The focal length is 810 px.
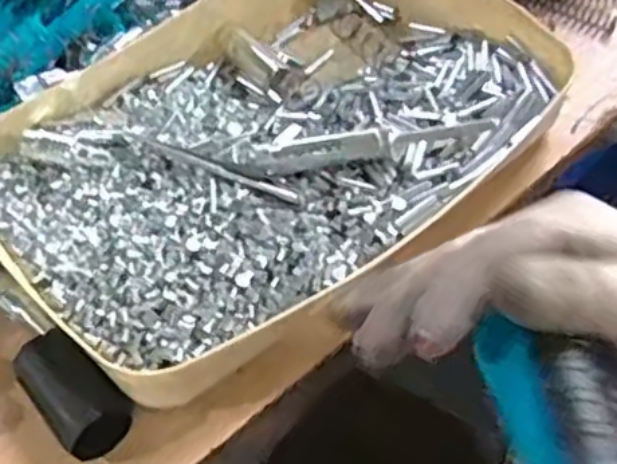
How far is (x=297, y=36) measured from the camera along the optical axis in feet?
1.881

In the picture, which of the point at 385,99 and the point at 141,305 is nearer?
the point at 141,305

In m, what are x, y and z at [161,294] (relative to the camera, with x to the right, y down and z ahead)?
(-0.073, 0.031, 0.403)

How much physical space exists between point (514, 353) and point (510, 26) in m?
0.295

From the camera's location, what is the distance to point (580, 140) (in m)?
0.501

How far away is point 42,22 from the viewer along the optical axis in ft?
1.759

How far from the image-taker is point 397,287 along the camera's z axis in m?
0.298

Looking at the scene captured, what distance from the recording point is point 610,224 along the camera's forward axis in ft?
0.970

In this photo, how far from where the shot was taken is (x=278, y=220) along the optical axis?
0.428 m

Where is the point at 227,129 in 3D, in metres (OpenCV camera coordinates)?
(-0.051, -0.064, 0.506)

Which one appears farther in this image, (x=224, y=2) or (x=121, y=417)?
(x=224, y=2)

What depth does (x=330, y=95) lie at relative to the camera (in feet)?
1.718

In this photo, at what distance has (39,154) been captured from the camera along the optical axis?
48.4cm

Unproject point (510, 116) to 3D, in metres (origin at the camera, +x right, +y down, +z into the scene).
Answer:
(0.119, -0.068, 0.474)

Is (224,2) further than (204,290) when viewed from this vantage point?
Yes

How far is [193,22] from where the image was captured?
539 millimetres

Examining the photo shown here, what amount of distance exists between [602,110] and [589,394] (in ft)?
0.993

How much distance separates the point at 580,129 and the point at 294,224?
20.6cm

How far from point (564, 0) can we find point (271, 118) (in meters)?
0.237

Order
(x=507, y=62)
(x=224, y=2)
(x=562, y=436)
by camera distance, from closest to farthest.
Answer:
1. (x=562, y=436)
2. (x=507, y=62)
3. (x=224, y=2)

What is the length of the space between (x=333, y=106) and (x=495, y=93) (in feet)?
0.332

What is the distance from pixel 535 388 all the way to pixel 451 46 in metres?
0.319

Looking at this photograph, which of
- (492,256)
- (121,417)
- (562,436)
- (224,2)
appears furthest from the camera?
(224,2)
